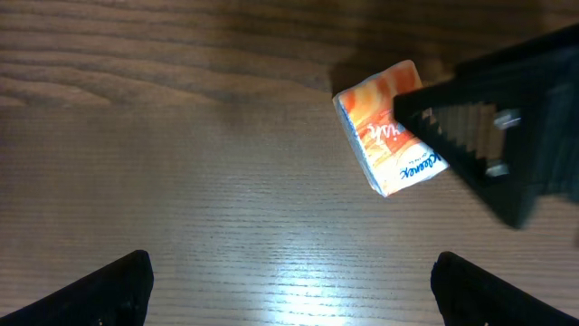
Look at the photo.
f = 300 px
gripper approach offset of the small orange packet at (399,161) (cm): 9.5
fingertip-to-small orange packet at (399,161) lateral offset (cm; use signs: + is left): -6.7
